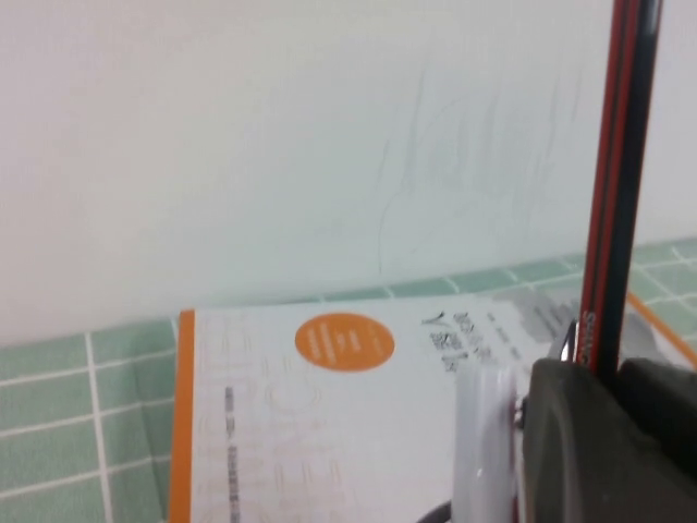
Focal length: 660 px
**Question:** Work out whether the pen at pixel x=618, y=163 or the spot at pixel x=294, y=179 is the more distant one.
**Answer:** spot at pixel x=294, y=179

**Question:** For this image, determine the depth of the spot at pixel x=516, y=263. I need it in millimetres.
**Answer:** 531

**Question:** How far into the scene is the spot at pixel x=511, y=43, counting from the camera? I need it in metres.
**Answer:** 0.430

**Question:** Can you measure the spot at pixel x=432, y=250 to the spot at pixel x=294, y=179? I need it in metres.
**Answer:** 0.128

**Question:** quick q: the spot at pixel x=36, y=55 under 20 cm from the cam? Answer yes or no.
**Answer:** no

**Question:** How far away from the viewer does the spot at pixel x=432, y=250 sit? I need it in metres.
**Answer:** 0.496

